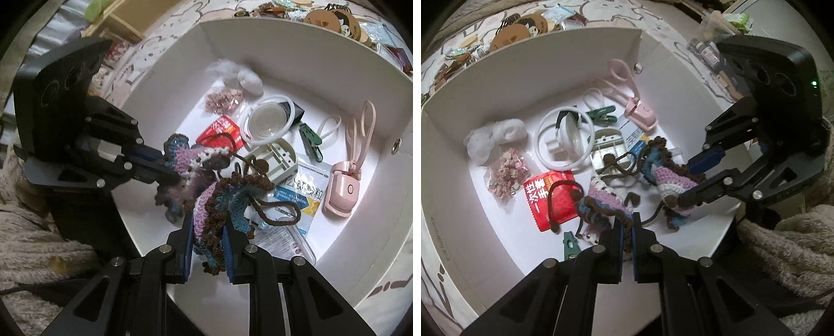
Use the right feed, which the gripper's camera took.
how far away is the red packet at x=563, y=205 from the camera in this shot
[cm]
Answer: around 18cm
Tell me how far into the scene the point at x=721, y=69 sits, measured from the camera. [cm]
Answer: around 42cm
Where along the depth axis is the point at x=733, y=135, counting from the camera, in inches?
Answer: around 5in
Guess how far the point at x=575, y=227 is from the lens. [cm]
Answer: around 18cm
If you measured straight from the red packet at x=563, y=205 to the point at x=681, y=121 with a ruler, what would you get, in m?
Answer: around 0.21m
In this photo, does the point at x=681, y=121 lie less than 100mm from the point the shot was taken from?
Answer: no
